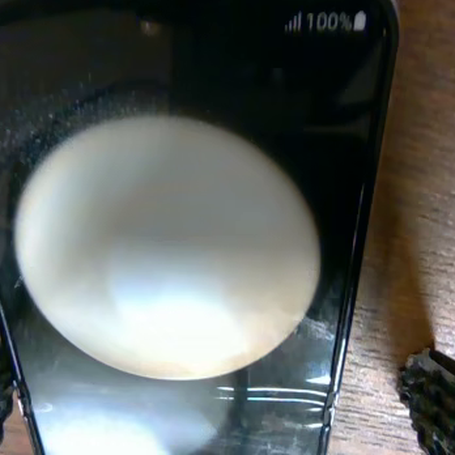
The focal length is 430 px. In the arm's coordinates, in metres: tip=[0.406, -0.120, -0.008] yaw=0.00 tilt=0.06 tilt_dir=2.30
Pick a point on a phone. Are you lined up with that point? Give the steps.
Phone: pixel (55, 58)
Spot straight below the gripper: (216, 370)
Error right in the image: about -0.026 m
Error up in the image: about 0.066 m
Image right, in the arm's axes = (cos(yaw), sin(yaw)) = (cos(0.00), sin(0.00)) = (1.000, 0.000)
Image up, in the arm's axes = (-sin(yaw), cos(yaw)) = (0.000, 1.000)
Move = error right * image right + error up * image up = -0.026 * (1.000, 0.000) + 0.066 * (0.000, 1.000) = (-0.026, 0.066) m
Target = tip + move = (0.406, -0.120) + (-0.026, 0.066) = (0.380, -0.054) m
Length of the move = sqrt((-0.026)^2 + 0.066^2) = 0.071 m
Lined up (within 0.02 m)? 0.071 >= 0.02, so no
